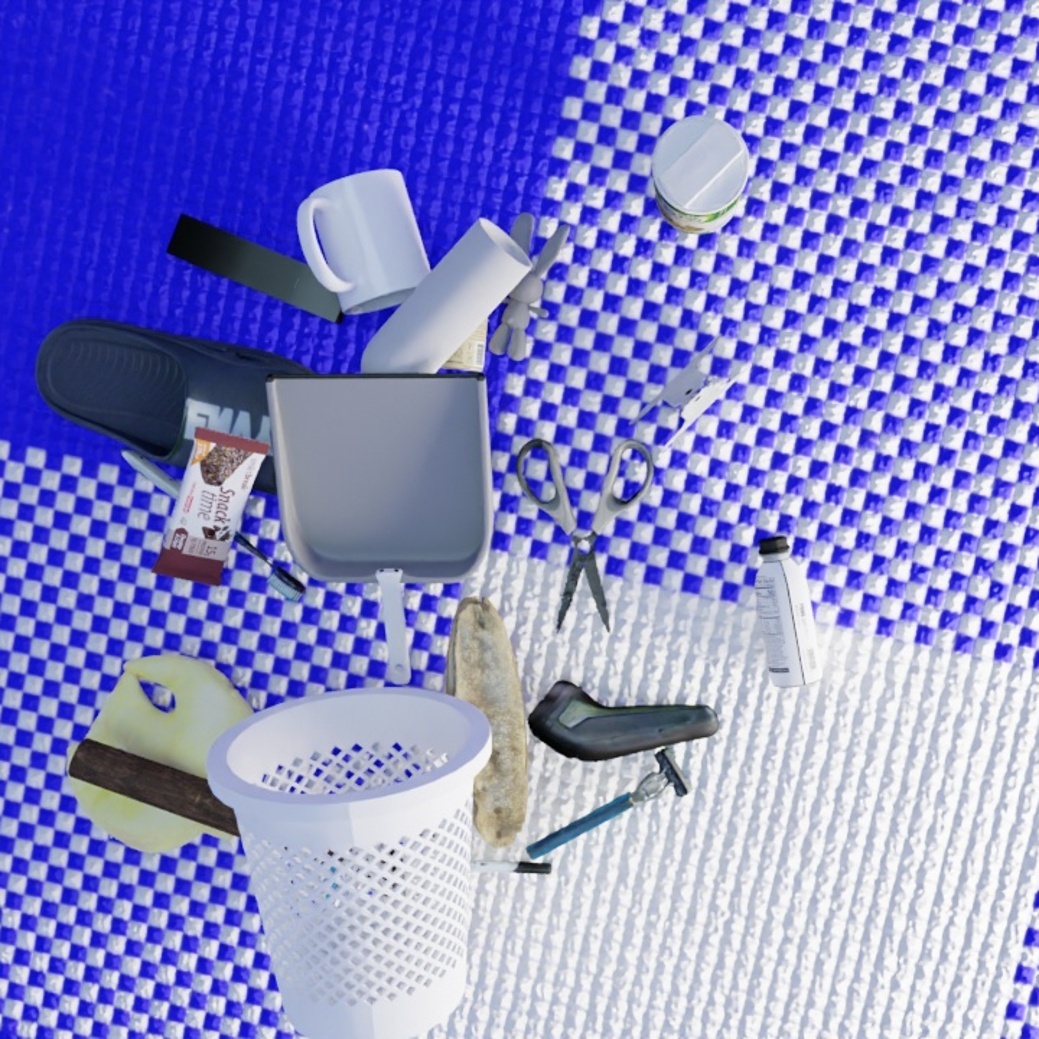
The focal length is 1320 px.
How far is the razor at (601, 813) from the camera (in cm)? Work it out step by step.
Edges: (525, 851), (680, 772)
True span across the view ≈ 14.1 cm
Apparent span = √((680 − 525)² + (851 − 772)²) = 174 px
Depth = focal length × true span / apparent span = 1320 × 14.1 / 174 = 107.0 cm
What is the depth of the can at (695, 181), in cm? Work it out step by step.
Edges: (701, 114), (701, 233)
True span across the view ≈ 8.7 cm
Apparent span = 233 − 114 = 119 px
Depth = focal length × true span / apparent span = 1320 × 8.7 / 119 = 96.5 cm
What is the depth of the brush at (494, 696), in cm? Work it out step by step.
Edges: (461, 600), (514, 842)
True span across the view ≈ 19.0 cm
Apparent span = √((514 − 461)² + (842 − 600)²) = 248 px
Depth = focal length × true span / apparent span = 1320 × 19.0 / 248 = 101.1 cm
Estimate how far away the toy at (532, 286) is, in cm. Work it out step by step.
Edges: (531, 215), (494, 354)
True span across the view ≈ 11.2 cm
Apparent span = √((531 − 494)² + (354 − 215)²) = 144 px
Depth = focal length × true span / apparent span = 1320 × 11.2 / 144 = 102.7 cm
